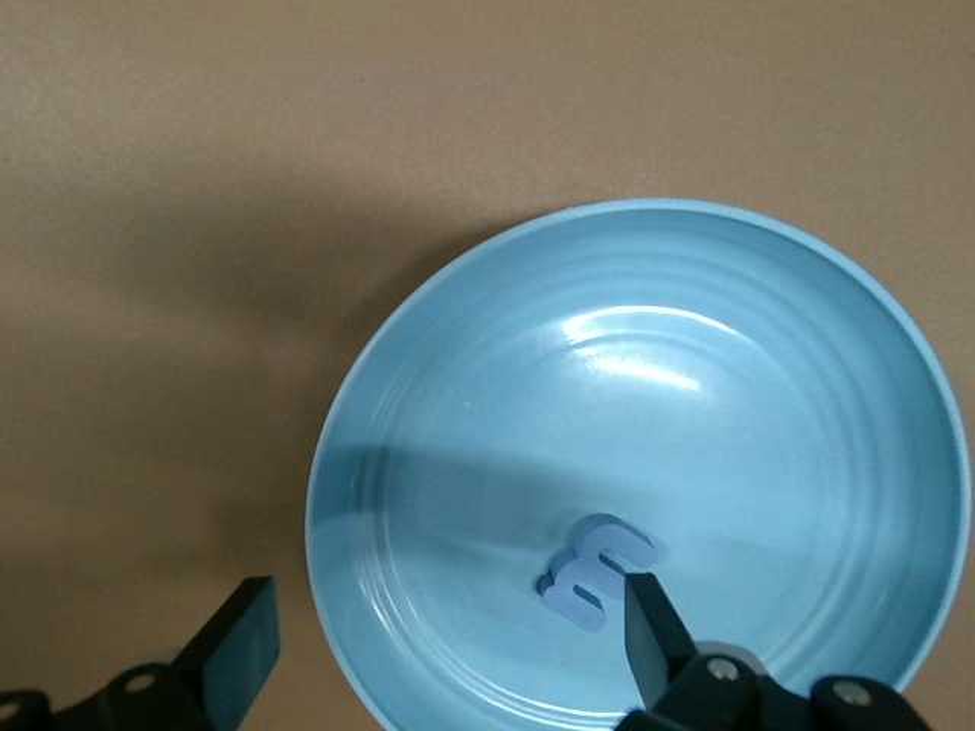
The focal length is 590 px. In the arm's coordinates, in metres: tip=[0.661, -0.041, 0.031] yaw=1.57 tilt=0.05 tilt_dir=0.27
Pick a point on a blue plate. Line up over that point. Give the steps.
Blue plate: pixel (351, 443)
Going straight down, the gripper lands at: (455, 539)
Error right in the image ~ -0.029 m
Error up in the image ~ 0.035 m
Image right, in the arm's axes = (cos(yaw), sin(yaw)) = (cos(1.57), sin(1.57)) = (0.001, 1.000)
Image up, in the arm's axes = (-sin(yaw), cos(yaw)) = (-1.000, 0.001)
Move = error right * image right + error up * image up = -0.029 * (0.001, 1.000) + 0.035 * (-1.000, 0.001) = (-0.035, -0.029) m
Target = tip + move = (0.661, -0.041) + (-0.035, -0.029) = (0.626, -0.070) m
Length of the move = sqrt((-0.035)**2 + (-0.029)**2) = 0.045 m
Lined up before moving (within 0.02 m)? 0.045 >= 0.02, so no
